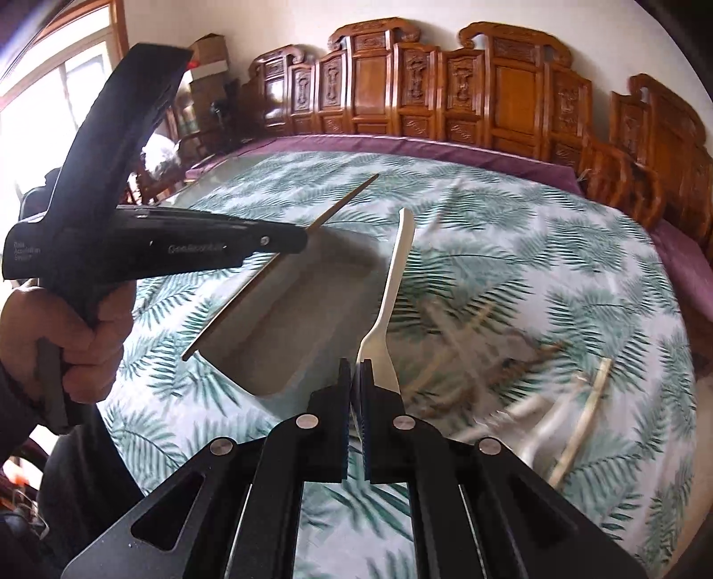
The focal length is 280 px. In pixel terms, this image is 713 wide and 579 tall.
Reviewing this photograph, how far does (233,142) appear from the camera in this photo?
4.991 ft

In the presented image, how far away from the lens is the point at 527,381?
0.705 ft

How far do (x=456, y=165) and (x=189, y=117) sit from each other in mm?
1877

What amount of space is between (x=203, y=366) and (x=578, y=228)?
0.61m

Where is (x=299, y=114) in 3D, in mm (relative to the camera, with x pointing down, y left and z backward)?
(-1120, 335, -1353)

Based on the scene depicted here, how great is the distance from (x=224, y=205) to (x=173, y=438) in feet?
1.71

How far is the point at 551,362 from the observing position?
0.22m

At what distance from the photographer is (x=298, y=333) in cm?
28.7

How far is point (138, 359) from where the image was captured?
28.6 cm

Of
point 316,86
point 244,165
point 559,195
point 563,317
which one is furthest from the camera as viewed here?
point 316,86

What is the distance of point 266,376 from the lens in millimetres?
256

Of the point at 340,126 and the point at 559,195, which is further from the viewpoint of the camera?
the point at 340,126

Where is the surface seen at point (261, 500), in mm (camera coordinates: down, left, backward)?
(46, 22, -49)

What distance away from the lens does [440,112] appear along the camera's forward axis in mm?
983

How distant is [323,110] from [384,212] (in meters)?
1.26

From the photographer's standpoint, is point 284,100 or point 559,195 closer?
point 559,195

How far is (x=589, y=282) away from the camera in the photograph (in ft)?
0.91

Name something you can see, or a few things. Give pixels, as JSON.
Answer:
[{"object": "white plastic fork", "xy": [392, 290]}]
